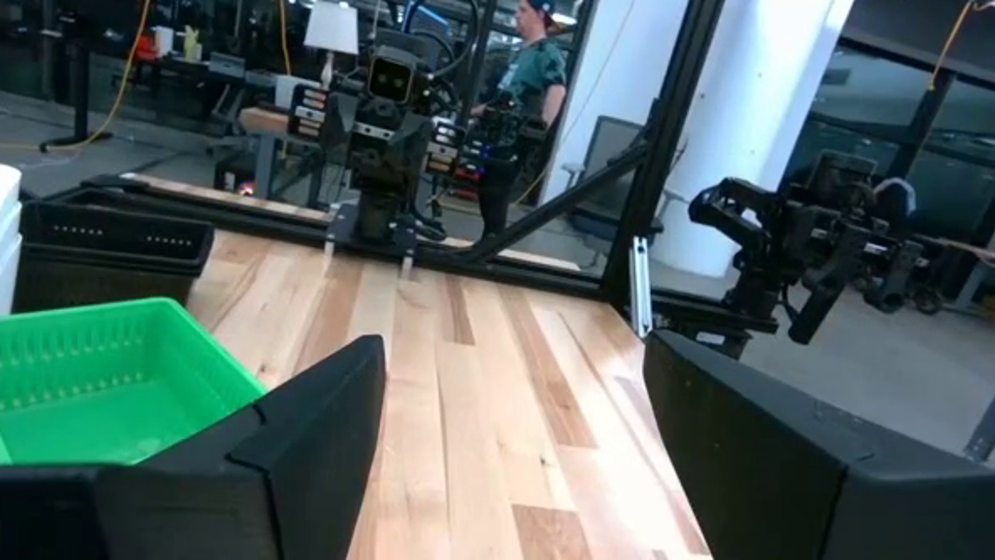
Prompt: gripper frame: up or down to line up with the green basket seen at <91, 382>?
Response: Down

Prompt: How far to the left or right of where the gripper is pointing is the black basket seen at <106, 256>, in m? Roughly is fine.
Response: Left: 0.30 m

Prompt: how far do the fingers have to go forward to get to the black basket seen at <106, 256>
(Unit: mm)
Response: About 315 mm

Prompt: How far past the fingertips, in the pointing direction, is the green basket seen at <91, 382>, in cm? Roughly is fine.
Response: About 20 cm

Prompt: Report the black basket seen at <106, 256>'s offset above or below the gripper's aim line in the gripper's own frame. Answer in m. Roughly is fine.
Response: Down: 0.09 m

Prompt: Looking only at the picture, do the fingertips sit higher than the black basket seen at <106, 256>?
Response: No

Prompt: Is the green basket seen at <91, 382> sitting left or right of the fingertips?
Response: Left

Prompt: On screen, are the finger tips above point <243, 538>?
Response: Yes

